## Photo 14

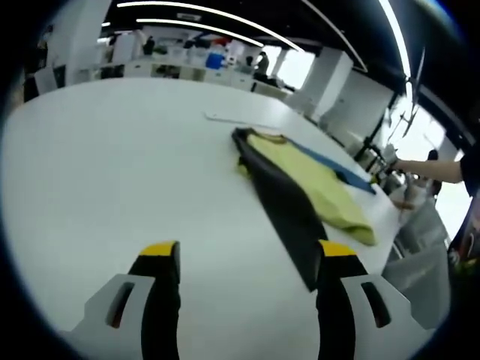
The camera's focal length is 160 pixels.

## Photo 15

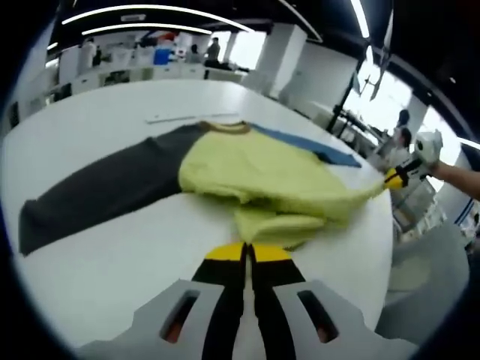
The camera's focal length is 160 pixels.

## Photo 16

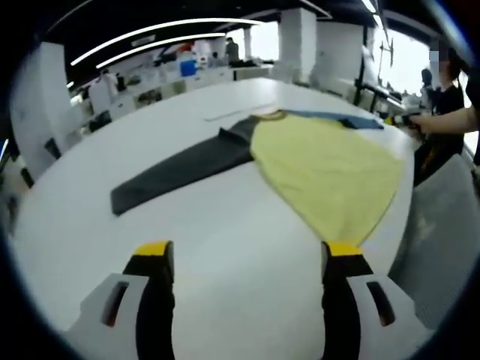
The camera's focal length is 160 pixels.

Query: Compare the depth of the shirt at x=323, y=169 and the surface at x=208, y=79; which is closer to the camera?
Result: shirt at x=323, y=169
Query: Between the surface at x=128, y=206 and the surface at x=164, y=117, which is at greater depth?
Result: surface at x=164, y=117
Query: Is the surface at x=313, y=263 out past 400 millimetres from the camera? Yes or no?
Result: No
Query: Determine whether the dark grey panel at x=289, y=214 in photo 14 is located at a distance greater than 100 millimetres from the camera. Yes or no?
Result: Yes
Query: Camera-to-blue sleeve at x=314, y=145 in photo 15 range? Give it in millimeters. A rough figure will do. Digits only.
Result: 464
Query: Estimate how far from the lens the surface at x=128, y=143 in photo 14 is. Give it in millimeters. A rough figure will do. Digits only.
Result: 246
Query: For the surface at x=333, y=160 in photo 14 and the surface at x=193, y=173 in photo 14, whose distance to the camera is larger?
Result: surface at x=333, y=160 in photo 14
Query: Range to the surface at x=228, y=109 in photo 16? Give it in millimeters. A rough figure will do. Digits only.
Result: 559
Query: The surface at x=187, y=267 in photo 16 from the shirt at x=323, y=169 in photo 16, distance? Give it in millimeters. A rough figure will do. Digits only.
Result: 285
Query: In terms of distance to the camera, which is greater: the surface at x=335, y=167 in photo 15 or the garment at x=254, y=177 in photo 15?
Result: surface at x=335, y=167 in photo 15
